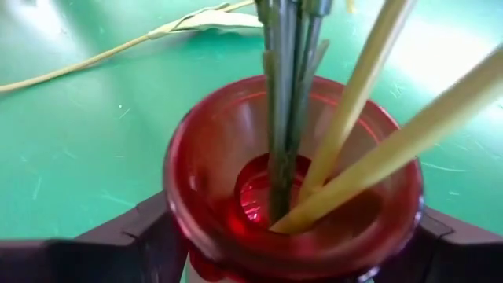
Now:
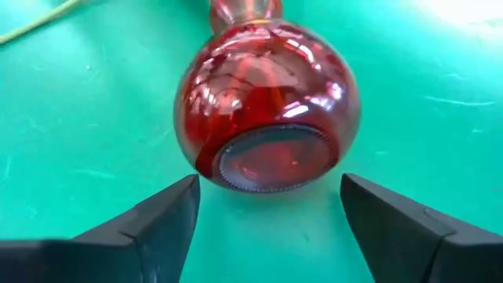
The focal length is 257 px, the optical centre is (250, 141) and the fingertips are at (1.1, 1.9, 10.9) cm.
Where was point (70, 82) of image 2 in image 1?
[103, 117]
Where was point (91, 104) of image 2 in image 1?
[120, 137]
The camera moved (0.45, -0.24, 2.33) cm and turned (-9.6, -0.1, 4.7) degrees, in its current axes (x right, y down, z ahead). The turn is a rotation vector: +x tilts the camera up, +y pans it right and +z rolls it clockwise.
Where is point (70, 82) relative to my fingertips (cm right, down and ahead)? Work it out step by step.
Same point in image 1: (103, 117)
Lens distortion: small
With the camera's turn undone = (103, 117) rotated by (9.6, 0.1, -4.7) degrees = (96, 85)
Shift in x = 96 - 70 = 26 px
Pixels from centre = 96 - 250 = -154 px
Depth = (focal length · move right - pixels from centre · move ahead) / shift = (257 · 0.45 - (-154) · 2.33) / 26 = (115.65 - (-358.82)) / 26 = 474.47 / 26 = 18.2 cm
Right of the camera ≈ -12.9 cm
Down from the camera ≈ -4.3 cm
Offset = (right, down, depth) - fingertips = (-12.9, -4.3, 18.2) - (1.1, 1.9, 10.9) = (-14.0, -6.2, 7.3) cm
Between the fingers? no
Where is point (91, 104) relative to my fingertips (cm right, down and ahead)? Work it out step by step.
Same point in image 1: (120, 137)
Lens distortion: small
With the camera's turn undone = (120, 137) rotated by (9.6, 0.1, -4.7) degrees = (117, 104)
Shift in x = 117 - 91 = 26 px
Pixels from centre = 117 - 250 = -133 px
Depth = (focal length · move right - pixels from centre · move ahead) / shift = (257 · 0.45 - (-133) · 2.33) / 26 = (115.65 - (-309.89)) / 26 = 425.54 / 26 = 16.4 cm
Right of the camera ≈ -10.3 cm
Down from the camera ≈ -2.4 cm
Offset = (right, down, depth) - fingertips = (-10.3, -2.4, 16.4) - (1.1, 1.9, 10.9) = (-11.4, -4.3, 5.5) cm
Between the fingers? no
